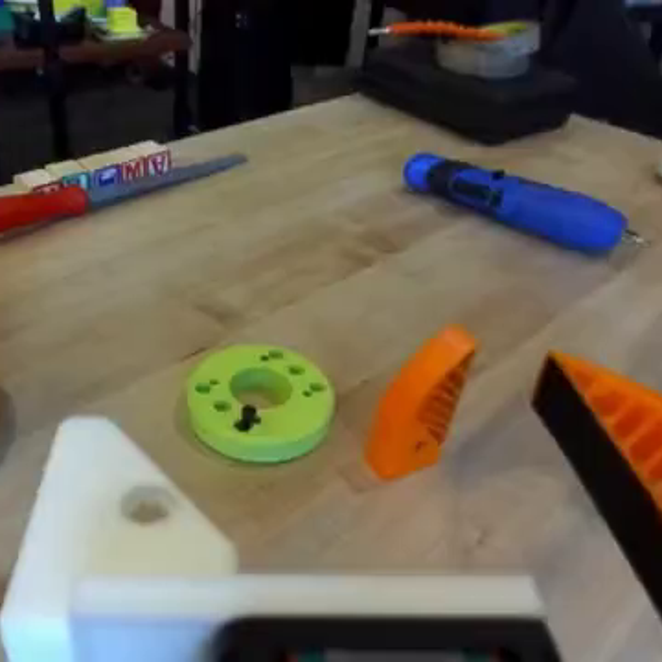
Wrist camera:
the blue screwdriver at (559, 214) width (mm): 42
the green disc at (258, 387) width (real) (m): 0.09
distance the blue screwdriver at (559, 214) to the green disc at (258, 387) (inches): 14
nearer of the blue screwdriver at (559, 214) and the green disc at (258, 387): green disc
